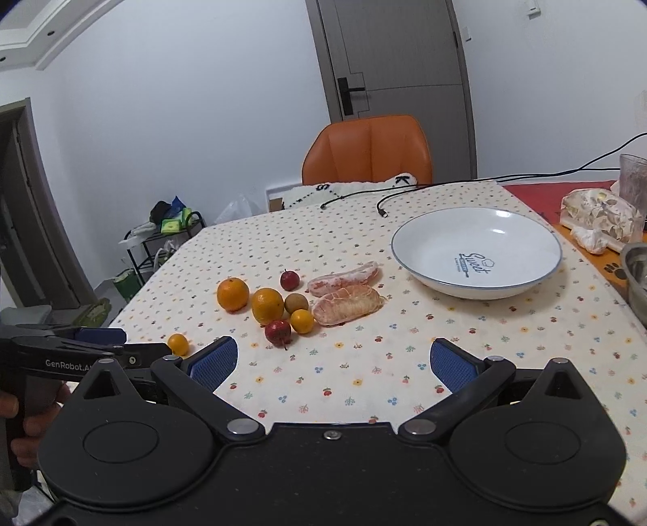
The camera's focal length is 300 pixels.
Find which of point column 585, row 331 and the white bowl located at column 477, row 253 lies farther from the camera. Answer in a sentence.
Seen from the camera, of point column 585, row 331 and the white bowl located at column 477, row 253 the further one is the white bowl located at column 477, row 253.
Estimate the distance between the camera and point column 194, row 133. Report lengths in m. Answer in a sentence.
The z-distance from the camera to point column 194, row 133 is 1.70 metres.
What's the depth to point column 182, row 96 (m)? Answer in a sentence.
The scene depth at point column 182, row 96 is 1.57 metres.
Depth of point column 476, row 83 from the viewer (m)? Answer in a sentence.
The scene depth at point column 476, row 83 is 1.37 metres.
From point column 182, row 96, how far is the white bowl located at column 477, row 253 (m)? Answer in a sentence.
Point column 182, row 96 and the white bowl located at column 477, row 253 are 2.02 metres apart.
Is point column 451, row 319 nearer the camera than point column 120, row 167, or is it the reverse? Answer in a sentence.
Of the two, point column 451, row 319 and point column 120, row 167, the one nearest the camera is point column 451, row 319.
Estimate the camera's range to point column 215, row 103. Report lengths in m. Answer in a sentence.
In camera coordinates, point column 215, row 103 has a depth of 1.61 metres.
